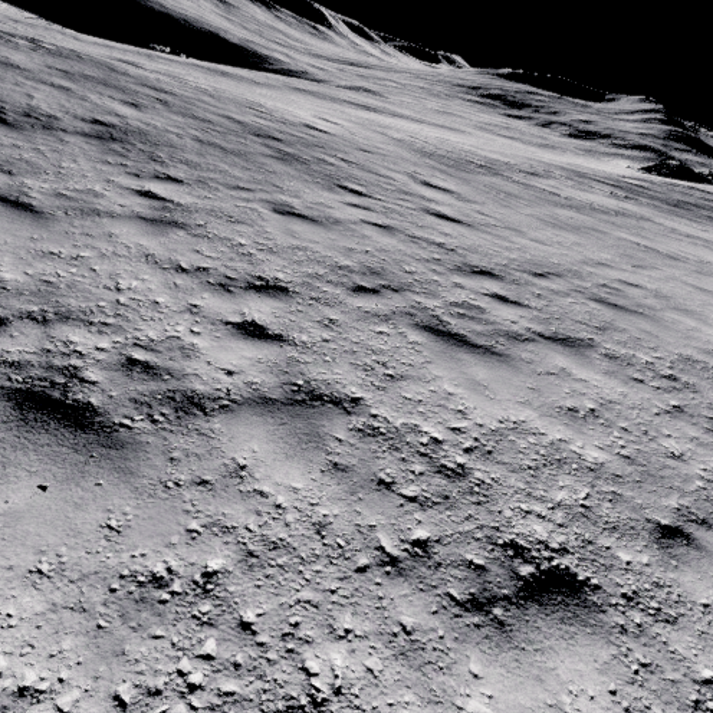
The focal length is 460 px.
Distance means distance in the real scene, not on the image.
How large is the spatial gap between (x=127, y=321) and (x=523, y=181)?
1764cm

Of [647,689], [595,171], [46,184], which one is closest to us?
[647,689]

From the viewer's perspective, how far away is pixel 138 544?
258 centimetres

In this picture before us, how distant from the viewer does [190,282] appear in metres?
5.20

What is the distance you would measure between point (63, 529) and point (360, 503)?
177 centimetres

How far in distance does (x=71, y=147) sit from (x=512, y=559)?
9.36 metres

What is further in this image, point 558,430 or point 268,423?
point 558,430

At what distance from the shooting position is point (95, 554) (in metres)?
2.47

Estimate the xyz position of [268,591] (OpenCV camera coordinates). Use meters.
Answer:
(-0.49, 1.28, 2.54)

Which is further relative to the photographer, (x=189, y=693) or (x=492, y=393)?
(x=492, y=393)

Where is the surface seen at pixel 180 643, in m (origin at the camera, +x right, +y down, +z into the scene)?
(-0.85, 1.38, 2.24)

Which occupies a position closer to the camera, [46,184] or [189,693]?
[189,693]

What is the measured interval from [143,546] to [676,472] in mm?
4506

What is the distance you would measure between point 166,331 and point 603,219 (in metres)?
15.8

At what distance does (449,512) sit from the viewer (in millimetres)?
3320

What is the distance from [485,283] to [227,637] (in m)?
6.41

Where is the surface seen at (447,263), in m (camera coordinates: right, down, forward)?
(1.56, -1.61, 7.91)

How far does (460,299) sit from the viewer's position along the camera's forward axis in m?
6.69

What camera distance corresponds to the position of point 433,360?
5038mm

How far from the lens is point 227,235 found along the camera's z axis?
6603 mm

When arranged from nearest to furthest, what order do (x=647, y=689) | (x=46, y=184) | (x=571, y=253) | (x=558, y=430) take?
(x=647, y=689)
(x=558, y=430)
(x=46, y=184)
(x=571, y=253)

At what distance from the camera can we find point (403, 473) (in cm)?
352

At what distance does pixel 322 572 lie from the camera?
2.72 meters
